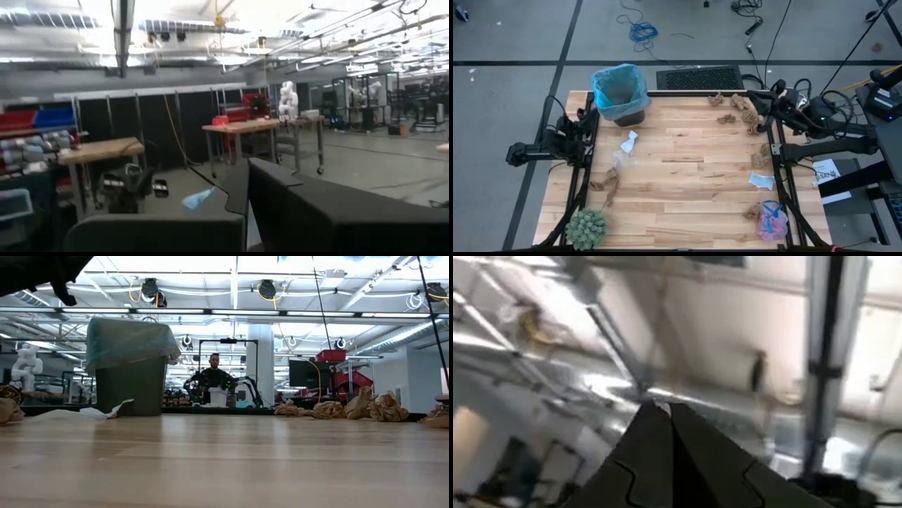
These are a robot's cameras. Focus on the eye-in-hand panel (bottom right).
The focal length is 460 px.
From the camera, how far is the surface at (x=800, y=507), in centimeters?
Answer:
6.3 cm
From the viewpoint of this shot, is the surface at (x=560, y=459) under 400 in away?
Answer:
Yes
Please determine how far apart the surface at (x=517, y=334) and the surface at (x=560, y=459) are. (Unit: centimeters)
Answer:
146.8 cm
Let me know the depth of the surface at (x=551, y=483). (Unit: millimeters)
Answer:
4828 mm
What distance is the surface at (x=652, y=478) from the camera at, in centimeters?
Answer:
6.9 cm
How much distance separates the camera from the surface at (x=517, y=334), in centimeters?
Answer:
451.2 cm
